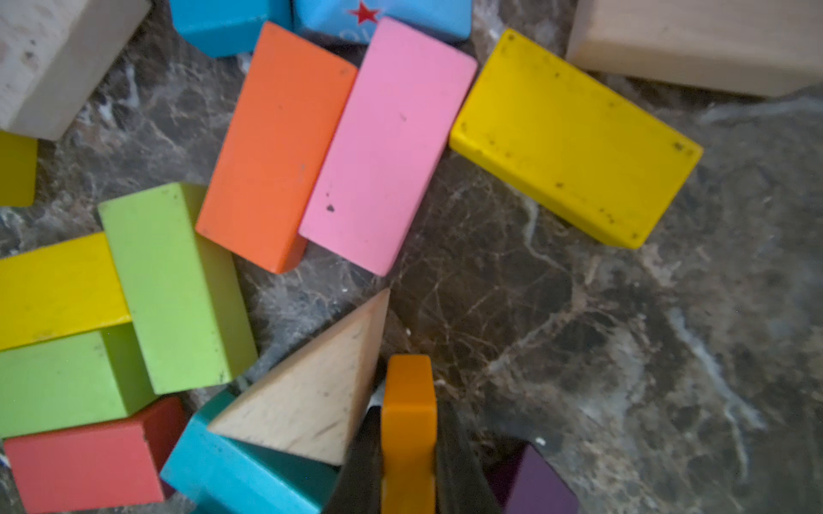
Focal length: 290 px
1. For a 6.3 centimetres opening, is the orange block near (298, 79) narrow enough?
yes
